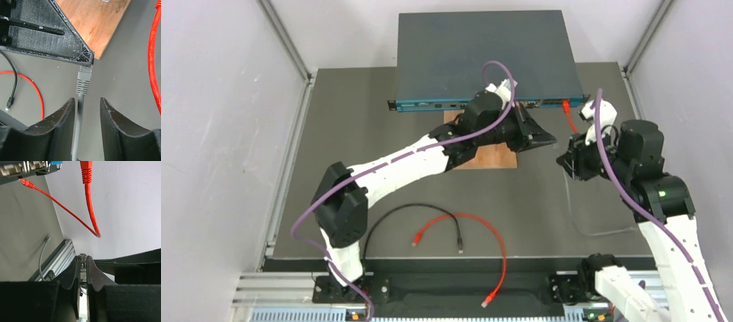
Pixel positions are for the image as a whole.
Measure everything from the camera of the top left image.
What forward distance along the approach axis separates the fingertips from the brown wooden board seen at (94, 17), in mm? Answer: 346 millimetres
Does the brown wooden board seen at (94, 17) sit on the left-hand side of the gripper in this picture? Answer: No
